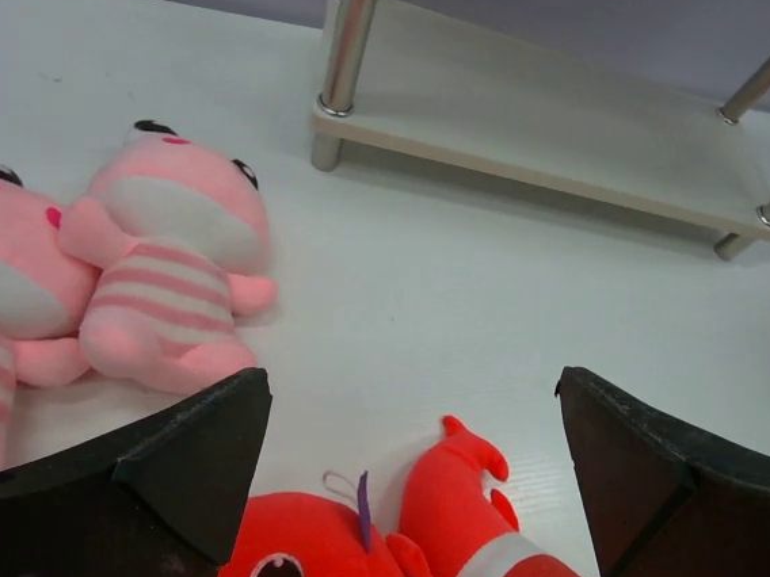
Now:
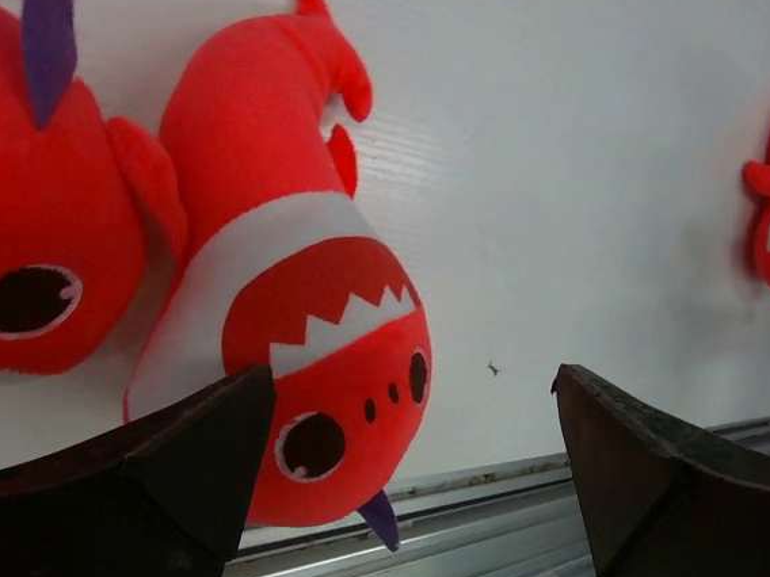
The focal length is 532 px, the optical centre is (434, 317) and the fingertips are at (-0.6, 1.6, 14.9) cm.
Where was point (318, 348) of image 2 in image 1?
out of view
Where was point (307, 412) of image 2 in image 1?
out of view
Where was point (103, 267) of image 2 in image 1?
out of view
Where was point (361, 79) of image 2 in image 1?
[496, 456]
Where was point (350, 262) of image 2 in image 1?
[535, 573]
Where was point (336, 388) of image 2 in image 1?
out of view
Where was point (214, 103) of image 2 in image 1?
[429, 508]
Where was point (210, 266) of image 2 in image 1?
out of view
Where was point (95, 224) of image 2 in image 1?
out of view
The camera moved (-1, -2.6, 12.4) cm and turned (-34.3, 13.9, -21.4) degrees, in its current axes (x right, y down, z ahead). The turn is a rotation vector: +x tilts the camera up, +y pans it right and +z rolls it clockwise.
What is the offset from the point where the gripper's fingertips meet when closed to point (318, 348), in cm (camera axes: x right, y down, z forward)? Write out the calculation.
In image 1: out of view, so can't triangulate
Estimated depth: about 16.3 cm
Right of the camera = (x - centre x) * depth / focal length = (318 - 434) * 16.3 / 532 = -3.6 cm
Down from the camera = (y - centre y) * depth / focal length = (348 - 317) * 16.3 / 532 = 0.9 cm
From the fingertips = (right, down, depth) - fingertips = (-3.6, 0.9, 16.3) - (-0.6, 1.6, 14.9) = (-3.0, -0.7, 1.4) cm
Between the fingers? maybe
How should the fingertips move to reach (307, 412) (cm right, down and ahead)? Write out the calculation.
In image 1: out of view, so can't triangulate
Estimated depth: about 16.3 cm
Right of the camera = (x - centre x) * depth / focal length = (307 - 434) * 16.3 / 532 = -3.9 cm
Down from the camera = (y - centre y) * depth / focal length = (412 - 317) * 16.3 / 532 = 2.9 cm
From the fingertips = (right, down, depth) - fingertips = (-3.9, 2.9, 16.3) - (-0.6, 1.6, 14.9) = (-3.3, 1.3, 1.4) cm
Between the fingers? no
